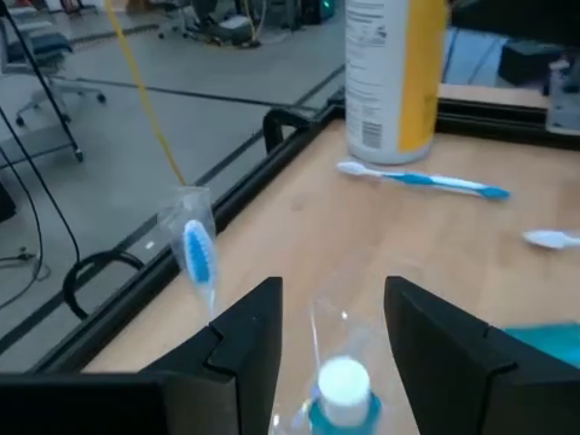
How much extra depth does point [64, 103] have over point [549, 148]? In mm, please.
About 2870 mm.
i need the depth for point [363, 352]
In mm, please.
About 280 mm.
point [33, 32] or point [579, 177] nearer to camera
Point [579, 177].
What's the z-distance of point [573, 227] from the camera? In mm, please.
About 354 mm.
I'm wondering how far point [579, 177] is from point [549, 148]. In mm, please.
About 64 mm.
